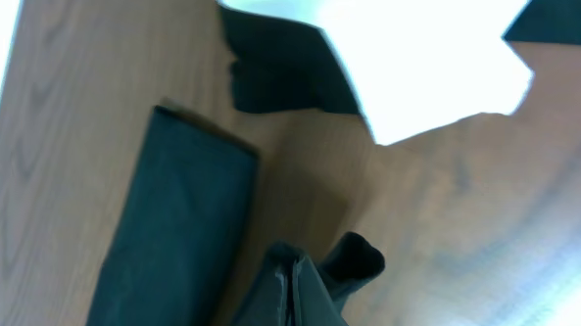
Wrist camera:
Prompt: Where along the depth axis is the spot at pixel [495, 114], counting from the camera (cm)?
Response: About 19.1 centimetres.

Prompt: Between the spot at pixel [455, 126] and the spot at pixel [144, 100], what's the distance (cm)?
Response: About 27.1 centimetres apart.

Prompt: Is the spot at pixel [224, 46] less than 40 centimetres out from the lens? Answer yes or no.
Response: Yes.

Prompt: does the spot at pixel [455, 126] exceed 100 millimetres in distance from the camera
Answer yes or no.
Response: Yes.

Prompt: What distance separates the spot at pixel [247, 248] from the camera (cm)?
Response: Depth: 26.3 centimetres.

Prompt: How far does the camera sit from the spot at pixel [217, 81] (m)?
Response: It's roughly 0.273 metres from the lens.

